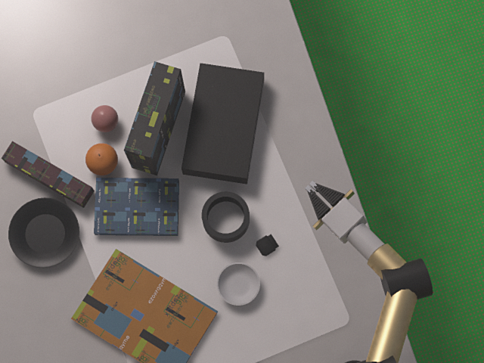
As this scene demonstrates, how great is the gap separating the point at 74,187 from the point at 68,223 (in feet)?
0.248

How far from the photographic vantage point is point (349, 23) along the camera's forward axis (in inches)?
123.31

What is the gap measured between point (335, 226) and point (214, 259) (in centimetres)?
40.8

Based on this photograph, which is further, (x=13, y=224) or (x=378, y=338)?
(x=13, y=224)

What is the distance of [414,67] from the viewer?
3.100m

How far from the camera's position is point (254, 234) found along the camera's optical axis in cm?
228.7

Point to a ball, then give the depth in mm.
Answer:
(104, 118), 2289 mm

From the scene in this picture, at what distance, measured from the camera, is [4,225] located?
7.541 ft

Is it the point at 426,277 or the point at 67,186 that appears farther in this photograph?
the point at 67,186

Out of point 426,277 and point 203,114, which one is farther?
point 203,114

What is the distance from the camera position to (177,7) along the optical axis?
2403mm

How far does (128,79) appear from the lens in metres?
2.366

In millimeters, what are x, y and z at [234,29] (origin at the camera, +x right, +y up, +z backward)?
(-17, 328, -2390)

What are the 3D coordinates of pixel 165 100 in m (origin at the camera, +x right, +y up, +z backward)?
(-0.152, 0.161, -2.198)

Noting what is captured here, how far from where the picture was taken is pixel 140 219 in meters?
2.277

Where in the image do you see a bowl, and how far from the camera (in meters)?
(238, 283), 2.260 meters

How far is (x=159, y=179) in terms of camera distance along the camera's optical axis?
2.295m

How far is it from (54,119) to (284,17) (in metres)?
0.538

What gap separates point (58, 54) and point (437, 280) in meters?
1.210
